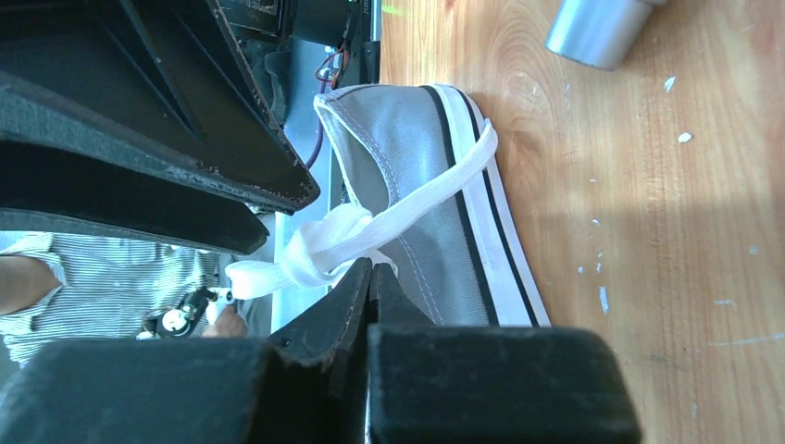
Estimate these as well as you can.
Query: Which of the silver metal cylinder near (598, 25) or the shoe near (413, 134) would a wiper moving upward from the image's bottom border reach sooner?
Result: the shoe
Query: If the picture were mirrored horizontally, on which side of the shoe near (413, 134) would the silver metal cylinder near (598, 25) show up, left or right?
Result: left
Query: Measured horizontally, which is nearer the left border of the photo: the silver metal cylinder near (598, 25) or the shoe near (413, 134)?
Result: the shoe
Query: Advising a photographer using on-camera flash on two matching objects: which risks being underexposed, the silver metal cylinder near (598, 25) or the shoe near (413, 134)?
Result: the shoe
